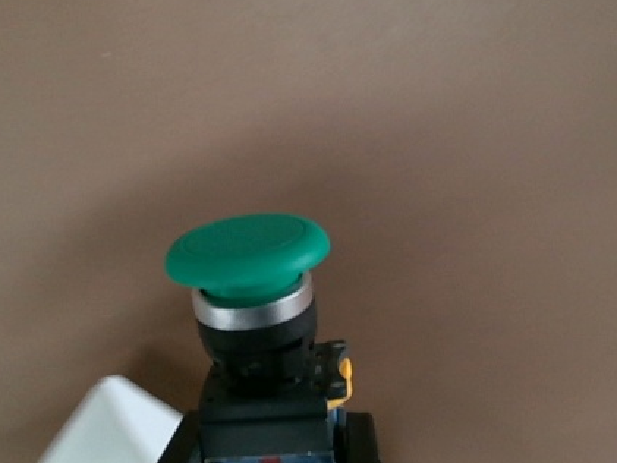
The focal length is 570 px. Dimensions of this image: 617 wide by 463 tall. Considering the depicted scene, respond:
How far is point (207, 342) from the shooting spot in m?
0.138

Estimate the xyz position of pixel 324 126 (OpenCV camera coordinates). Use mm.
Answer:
(10, -63, 342)

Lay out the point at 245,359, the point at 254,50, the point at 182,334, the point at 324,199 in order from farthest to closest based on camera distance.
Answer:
the point at 182,334 → the point at 324,199 → the point at 254,50 → the point at 245,359

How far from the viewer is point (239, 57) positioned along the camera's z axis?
33.3cm

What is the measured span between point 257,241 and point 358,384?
0.895 feet

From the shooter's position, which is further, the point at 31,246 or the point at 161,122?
the point at 31,246

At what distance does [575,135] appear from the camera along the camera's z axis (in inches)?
13.34

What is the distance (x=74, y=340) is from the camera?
383 millimetres

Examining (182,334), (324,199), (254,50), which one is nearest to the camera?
(254,50)

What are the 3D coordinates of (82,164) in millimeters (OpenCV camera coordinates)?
(-139, -41, 352)

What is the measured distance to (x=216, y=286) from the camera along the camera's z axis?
5.10 inches

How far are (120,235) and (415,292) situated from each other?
0.193 metres

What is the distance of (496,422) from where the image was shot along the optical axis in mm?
393

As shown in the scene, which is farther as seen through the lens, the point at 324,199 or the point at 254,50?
the point at 324,199

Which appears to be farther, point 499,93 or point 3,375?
point 3,375

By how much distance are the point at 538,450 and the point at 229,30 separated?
0.351m

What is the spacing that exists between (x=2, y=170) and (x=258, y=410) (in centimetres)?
29.1

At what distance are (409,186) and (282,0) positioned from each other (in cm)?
13.2

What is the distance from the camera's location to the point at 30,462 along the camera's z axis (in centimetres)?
41.1

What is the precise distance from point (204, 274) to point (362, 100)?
0.233 metres

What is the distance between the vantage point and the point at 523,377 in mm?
383

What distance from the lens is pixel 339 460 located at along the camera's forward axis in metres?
0.145

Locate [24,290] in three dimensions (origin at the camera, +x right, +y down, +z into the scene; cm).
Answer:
(-18.7, 3.9, 37.4)
